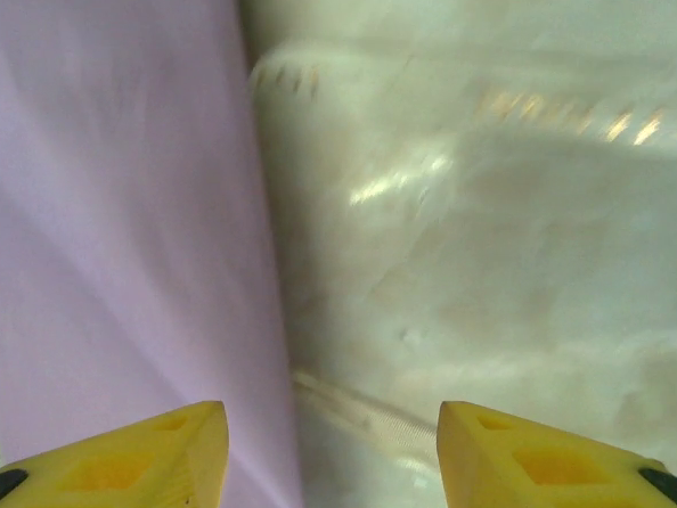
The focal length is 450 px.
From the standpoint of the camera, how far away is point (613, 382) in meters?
0.15

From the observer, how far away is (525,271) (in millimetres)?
153

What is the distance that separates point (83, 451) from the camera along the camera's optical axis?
69mm

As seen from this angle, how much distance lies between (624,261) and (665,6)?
69mm

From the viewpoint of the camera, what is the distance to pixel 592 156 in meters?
0.13

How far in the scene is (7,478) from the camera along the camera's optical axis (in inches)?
2.40

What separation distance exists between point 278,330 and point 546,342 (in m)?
0.11

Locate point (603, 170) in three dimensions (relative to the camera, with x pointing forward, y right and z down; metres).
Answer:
(0.132, 0.077, -0.025)

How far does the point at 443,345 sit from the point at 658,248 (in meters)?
0.08

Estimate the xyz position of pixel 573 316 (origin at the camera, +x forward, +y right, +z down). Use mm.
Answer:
(150, 78, 21)

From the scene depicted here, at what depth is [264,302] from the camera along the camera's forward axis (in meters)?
0.19

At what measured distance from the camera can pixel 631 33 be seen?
0.12 m

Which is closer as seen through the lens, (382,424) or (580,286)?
(580,286)

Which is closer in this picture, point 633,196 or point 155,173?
point 633,196

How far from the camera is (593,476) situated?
0.07 m

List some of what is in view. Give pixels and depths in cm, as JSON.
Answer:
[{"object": "table", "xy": [512, 261], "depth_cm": 15.3}, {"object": "pale strip", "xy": [358, 414], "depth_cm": 21.2}]

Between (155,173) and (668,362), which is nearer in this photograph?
(668,362)

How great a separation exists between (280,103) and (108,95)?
0.08 meters
